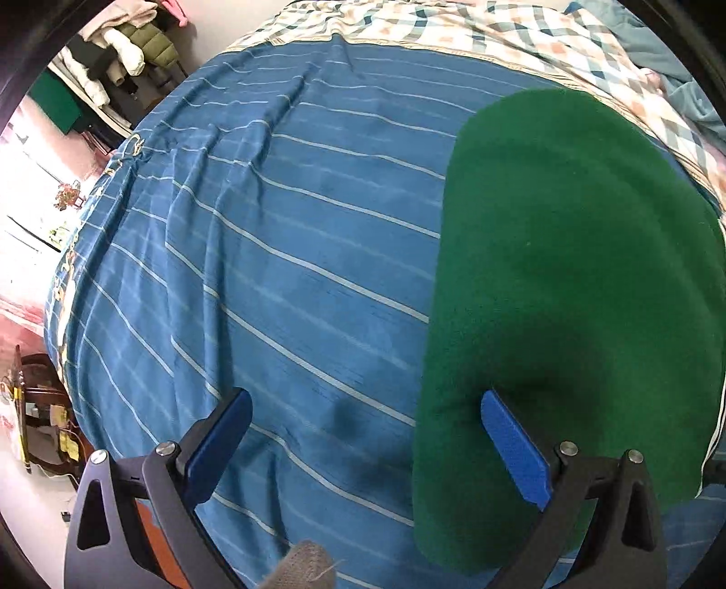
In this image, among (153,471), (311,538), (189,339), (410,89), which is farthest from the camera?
(410,89)

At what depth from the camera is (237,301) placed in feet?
0.763

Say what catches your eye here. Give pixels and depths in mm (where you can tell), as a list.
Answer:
- blue striped bedsheet (282, 253): 240 mm
- checkered cover (453, 27)
- green jacket (566, 281)

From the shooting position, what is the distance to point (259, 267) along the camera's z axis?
239 millimetres

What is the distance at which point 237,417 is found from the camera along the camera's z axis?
0.309 ft

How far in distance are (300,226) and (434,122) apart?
20.1 centimetres

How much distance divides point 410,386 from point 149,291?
0.309 meters

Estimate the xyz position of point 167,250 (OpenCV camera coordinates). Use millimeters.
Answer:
(-230, -66, 259)

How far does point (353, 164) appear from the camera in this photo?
26.1 cm

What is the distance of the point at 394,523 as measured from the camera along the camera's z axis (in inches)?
6.16

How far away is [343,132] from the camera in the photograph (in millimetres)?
279

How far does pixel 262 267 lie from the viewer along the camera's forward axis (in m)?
0.239

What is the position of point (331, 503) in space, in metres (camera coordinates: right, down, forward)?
(-0.025, 0.146, 0.169)

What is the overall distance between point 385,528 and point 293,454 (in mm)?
91

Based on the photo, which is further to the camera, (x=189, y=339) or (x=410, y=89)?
(x=410, y=89)

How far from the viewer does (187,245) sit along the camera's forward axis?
0.851 ft

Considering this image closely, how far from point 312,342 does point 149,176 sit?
17.87 inches

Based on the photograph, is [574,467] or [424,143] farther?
[424,143]
